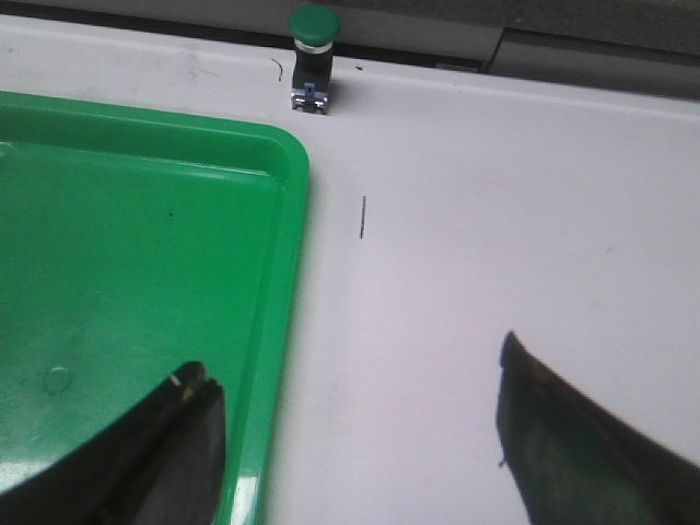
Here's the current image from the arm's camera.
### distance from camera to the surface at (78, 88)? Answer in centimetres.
43.6 centimetres

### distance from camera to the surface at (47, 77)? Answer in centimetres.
43.9 centimetres

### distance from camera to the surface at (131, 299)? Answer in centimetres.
35.0 centimetres

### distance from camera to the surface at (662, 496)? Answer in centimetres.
6.4 centimetres

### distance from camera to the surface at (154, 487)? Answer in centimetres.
8.2 centimetres

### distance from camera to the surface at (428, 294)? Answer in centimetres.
37.5 centimetres

